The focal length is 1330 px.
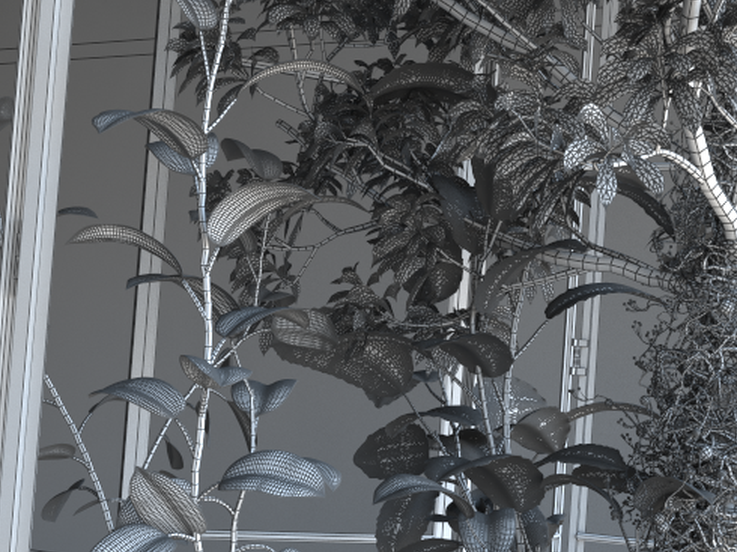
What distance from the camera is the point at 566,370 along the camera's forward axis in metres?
3.98

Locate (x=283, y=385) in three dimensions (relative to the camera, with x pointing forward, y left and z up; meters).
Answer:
(1.80, 0.11, -0.15)

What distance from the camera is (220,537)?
3.05 m

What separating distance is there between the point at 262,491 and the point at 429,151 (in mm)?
1463

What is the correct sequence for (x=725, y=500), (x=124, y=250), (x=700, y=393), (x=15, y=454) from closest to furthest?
(x=15, y=454) < (x=725, y=500) < (x=700, y=393) < (x=124, y=250)

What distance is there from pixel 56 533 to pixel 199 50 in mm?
7113

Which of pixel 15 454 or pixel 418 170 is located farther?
pixel 418 170

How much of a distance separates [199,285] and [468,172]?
176cm

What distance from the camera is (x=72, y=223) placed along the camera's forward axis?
943 cm

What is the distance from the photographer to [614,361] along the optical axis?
295 inches

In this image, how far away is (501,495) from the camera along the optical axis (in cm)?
247

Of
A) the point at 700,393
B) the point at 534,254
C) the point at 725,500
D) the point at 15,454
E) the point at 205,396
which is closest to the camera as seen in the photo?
the point at 205,396

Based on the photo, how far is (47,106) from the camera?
1.89m

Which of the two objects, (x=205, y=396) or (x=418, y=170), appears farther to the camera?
(x=418, y=170)

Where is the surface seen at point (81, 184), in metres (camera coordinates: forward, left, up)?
(9.43, 1.99, 0.63)

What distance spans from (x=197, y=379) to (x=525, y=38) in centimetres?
115

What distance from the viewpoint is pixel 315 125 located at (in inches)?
102

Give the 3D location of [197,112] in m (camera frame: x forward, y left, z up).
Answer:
(9.04, 1.14, 1.09)

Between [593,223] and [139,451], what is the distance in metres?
1.69

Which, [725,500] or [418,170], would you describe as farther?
[418,170]

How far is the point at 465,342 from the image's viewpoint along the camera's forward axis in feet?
8.14

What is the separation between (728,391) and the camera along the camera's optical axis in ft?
7.27

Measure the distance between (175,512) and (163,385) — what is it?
16 cm
